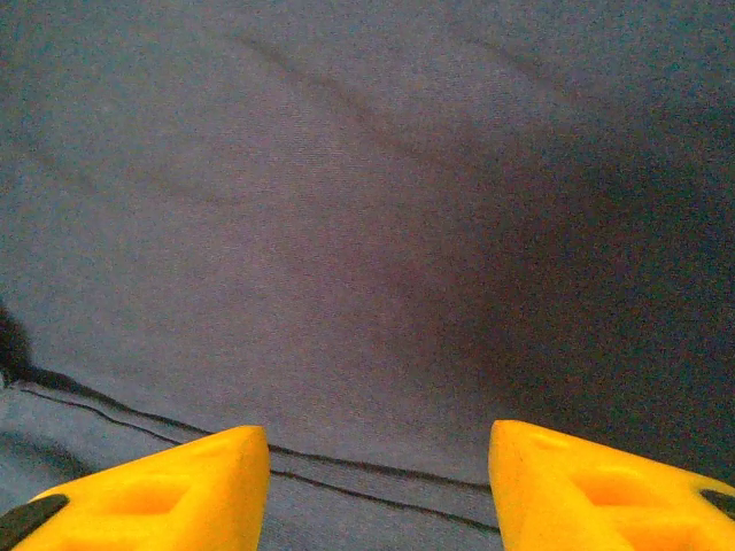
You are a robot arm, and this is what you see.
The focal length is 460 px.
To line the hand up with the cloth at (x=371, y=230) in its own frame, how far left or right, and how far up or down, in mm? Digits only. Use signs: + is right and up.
(-1, 21)
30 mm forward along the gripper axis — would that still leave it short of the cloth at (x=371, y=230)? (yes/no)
Yes
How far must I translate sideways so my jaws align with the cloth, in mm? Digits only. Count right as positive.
-1
